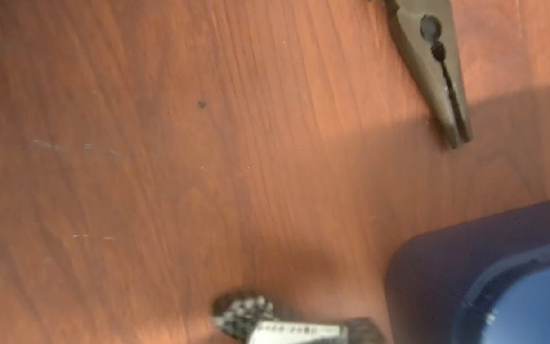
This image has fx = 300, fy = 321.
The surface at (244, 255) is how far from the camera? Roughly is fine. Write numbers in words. One hundred thirty millimetres.
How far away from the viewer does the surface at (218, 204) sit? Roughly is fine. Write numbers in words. One hundred thirty-two millimetres.
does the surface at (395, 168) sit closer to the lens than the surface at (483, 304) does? No.
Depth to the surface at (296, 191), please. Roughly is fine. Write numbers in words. One hundred thirty-one millimetres.
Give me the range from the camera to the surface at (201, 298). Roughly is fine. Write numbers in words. One hundred thirty millimetres.
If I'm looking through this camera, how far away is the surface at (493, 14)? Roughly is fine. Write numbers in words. One hundred thirty-five millimetres.
